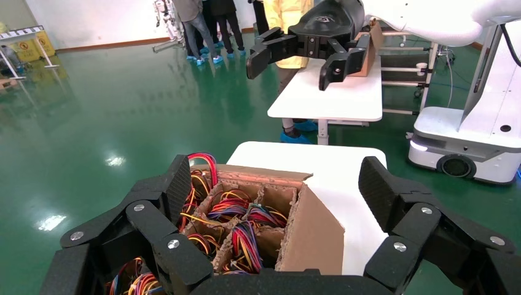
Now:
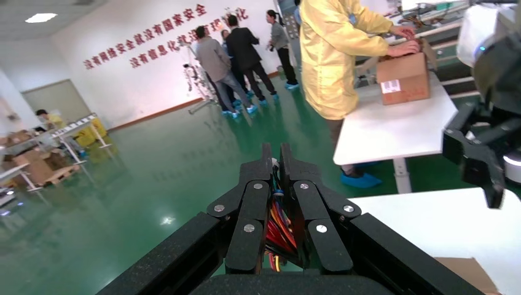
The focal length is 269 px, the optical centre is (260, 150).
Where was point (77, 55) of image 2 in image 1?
out of view
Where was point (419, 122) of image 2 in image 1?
[349, 94]
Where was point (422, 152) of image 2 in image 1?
[342, 117]
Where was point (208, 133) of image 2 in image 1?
[169, 75]
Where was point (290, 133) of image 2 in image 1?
[249, 91]
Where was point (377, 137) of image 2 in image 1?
[311, 100]
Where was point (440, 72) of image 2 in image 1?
[387, 59]
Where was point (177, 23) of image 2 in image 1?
out of view
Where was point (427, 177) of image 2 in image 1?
hidden
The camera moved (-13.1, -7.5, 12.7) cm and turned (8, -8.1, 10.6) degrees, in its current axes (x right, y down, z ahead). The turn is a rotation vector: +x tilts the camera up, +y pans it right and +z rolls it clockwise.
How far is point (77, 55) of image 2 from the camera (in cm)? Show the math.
Match in image 1: out of view, so can't triangulate
Estimated depth ≈ 701.1 cm
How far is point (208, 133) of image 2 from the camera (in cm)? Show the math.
Match in image 1: (169, 75)
Lens distortion: small
Without the rotation = (169, 75) rotated by (-8, 8.1, -10.6) degrees = (203, 129)
Disparity in x = 203 − 208 = -5 px, too small to triangulate
Estimated depth ≈ 488.8 cm
